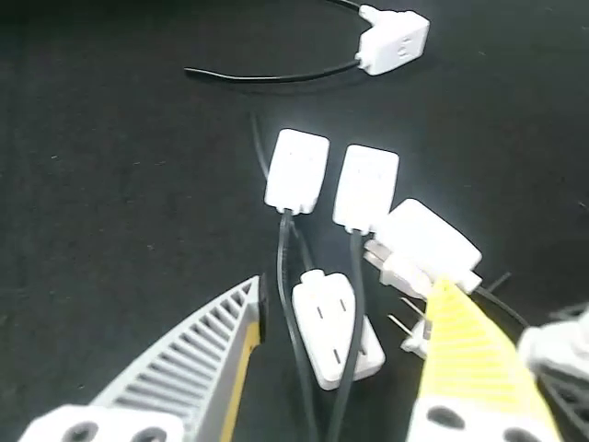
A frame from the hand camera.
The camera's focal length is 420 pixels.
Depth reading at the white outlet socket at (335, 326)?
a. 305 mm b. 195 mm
b
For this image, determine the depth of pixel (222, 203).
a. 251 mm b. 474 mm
a
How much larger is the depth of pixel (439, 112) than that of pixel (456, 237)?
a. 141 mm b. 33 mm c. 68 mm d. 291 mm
c
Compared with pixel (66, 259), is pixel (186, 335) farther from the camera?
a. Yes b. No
b
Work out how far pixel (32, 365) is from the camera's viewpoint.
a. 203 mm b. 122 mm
a
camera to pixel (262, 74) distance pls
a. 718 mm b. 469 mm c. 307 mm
c
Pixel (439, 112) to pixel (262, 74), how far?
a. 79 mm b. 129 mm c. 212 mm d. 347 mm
b
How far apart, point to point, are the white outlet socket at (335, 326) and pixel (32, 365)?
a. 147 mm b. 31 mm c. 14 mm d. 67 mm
a
